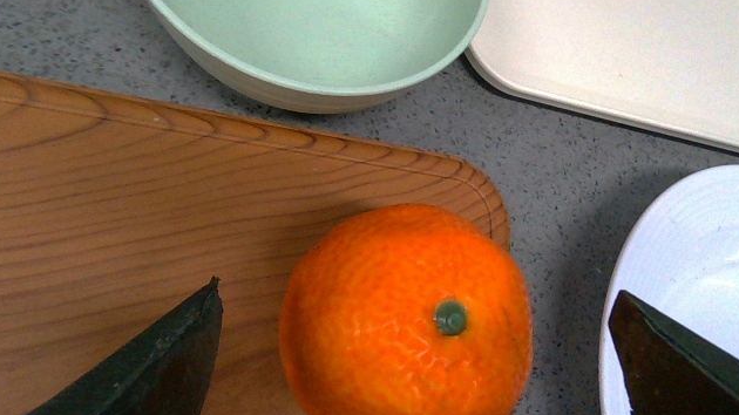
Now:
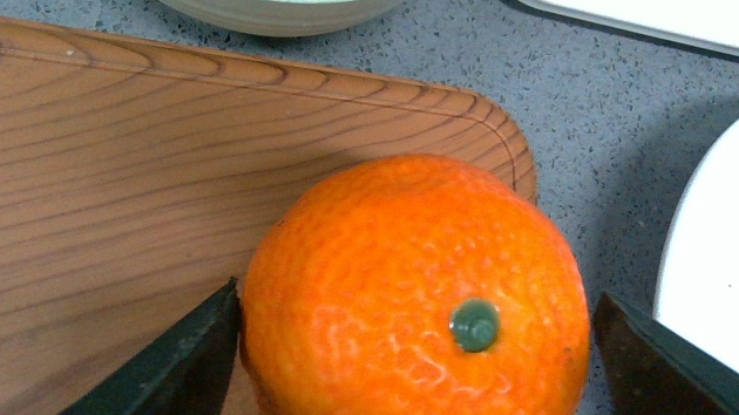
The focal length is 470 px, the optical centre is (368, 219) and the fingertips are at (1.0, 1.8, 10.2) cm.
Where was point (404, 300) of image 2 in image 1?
[403, 297]
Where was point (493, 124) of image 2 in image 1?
[474, 185]
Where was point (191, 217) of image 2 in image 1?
[239, 246]
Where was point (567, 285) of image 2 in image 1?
[514, 296]
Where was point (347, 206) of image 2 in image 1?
[367, 236]
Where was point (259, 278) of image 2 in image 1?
[302, 283]
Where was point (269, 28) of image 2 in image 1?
[302, 108]
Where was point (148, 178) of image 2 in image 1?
[207, 216]
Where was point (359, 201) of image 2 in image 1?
[375, 232]
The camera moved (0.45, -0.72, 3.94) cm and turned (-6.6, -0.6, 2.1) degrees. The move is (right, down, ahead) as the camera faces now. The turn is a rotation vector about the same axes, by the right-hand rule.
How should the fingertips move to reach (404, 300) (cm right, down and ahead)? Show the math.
Match in image 1: (403, 297)
Lens distortion: small
Without the rotation = (403, 297) rotated by (6.6, 0.6, -2.1) degrees = (409, 241)
Parallax in y = 241 - 300 = -59 px
Pixels from centre = 241 - 219 = 22 px
Depth = (focal length × move down - pixels from centre × move ahead) / parallax = (470 × (-0.72) - 22 × 3.94) / (-59) = (-338.4 - 86.68) / (-59) = -425.08 / (-59) = 7.2 cm
Right of the camera = (x - centre x) × depth / focal length = (404 - 368) × 7.2 / 470 = 0.6 cm
Down from the camera = (y - centre y) × depth / focal length = (300 - 219) × 7.2 / 470 = 1.2 cm
Offset = (right, down, depth) - fingertips = (0.6, 1.2, 7.2) - (1.0, 1.8, 10.2) = (-0.4, -0.6, -3.0) cm
Between the fingers? no
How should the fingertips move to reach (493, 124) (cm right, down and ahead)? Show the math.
Match in image 1: (474, 185)
Lens distortion: small
Without the rotation = (474, 185) rotated by (6.6, 0.6, -2.1) degrees = (479, 126)
Parallax in x = 479 - 493 = -14 px
Pixels from centre = 479 - 368 = 111 px
Depth = (focal length × move right - pixels from centre × move ahead) / parallax = (470 × 0.45 - 111 × 3.94) / (-14) = (211.5 - 437.34) / (-14) = -225.84 / (-14) = 16.1 cm
Right of the camera = (x - centre x) × depth / focal length = (493 - 368) × 16.1 / 470 = 4.3 cm
Down from the camera = (y - centre y) × depth / focal length = (124 - 219) × 16.1 / 470 = -3.3 cm
Offset = (right, down, depth) - fingertips = (4.3, -3.3, 16.1) - (1.0, 1.8, 10.2) = (3.3, -5.1, 5.9) cm
Between the fingers? no
